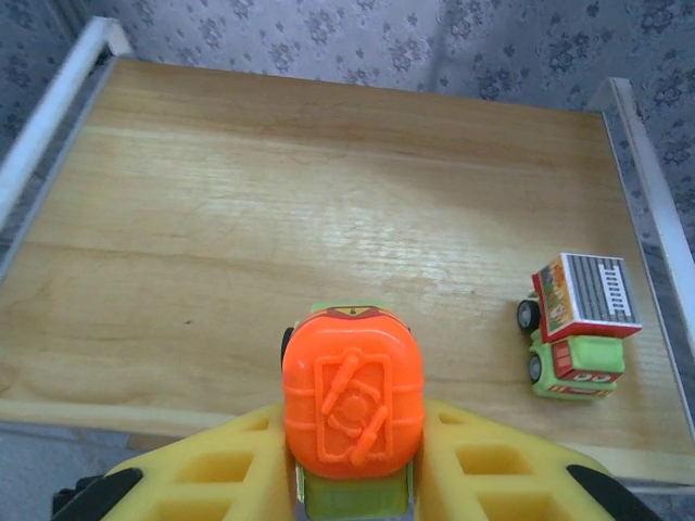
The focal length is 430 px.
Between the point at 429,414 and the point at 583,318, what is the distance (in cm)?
9.5

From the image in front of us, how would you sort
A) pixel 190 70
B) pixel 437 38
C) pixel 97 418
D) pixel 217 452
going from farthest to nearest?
1. pixel 437 38
2. pixel 190 70
3. pixel 97 418
4. pixel 217 452

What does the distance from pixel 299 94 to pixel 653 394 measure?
8.92 inches

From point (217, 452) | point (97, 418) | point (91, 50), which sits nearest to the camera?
point (217, 452)

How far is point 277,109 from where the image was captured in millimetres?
236

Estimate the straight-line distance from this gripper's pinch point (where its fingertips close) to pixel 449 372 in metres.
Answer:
0.09

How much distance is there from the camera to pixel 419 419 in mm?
74

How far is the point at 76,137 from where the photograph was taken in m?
0.22

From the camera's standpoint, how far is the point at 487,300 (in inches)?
7.48

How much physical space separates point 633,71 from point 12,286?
1.843ft

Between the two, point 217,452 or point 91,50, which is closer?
point 217,452

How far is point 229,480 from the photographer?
7.3cm

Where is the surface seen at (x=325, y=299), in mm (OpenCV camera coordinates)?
(-10, 17, 185)

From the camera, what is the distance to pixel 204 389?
0.537 ft

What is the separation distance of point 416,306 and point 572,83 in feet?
1.42

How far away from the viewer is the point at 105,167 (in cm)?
20.9

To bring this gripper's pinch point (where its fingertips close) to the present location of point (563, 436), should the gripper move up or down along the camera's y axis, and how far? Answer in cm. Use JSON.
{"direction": "down", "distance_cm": 3.3}

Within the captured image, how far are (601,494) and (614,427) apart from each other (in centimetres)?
13.8

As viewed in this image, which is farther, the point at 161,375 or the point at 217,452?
the point at 161,375

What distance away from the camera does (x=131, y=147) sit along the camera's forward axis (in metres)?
0.22

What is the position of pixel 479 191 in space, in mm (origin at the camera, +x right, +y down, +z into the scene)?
(67, -36, 219)

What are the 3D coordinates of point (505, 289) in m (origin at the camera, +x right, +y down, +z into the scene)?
(0.072, 0.013, 0.193)

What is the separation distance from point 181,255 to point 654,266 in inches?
8.51

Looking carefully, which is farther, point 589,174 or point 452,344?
point 589,174

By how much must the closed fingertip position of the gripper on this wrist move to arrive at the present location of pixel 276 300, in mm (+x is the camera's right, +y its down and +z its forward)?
(-32, -19, 90)

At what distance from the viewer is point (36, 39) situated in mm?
662

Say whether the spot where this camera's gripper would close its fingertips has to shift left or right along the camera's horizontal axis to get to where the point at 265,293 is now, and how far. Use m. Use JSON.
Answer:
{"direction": "left", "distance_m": 0.037}
